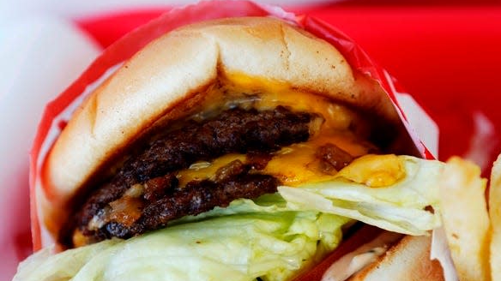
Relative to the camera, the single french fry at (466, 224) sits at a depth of 23.7cm.
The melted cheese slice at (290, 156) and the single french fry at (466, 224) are 5.2cm apart.
